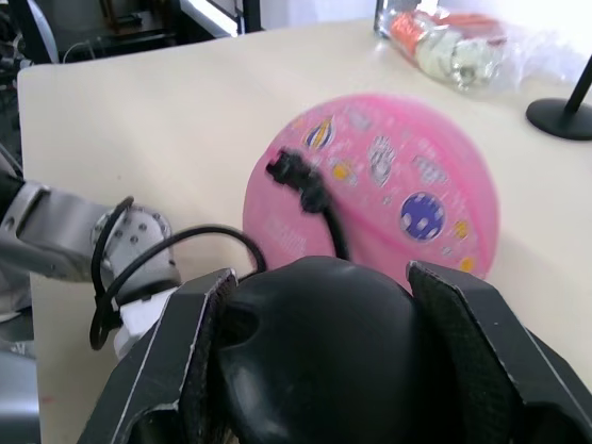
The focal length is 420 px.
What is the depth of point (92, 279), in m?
0.307
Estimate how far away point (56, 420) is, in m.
0.284
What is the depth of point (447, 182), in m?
0.223
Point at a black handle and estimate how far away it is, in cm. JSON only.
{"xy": [336, 379], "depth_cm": 6.7}
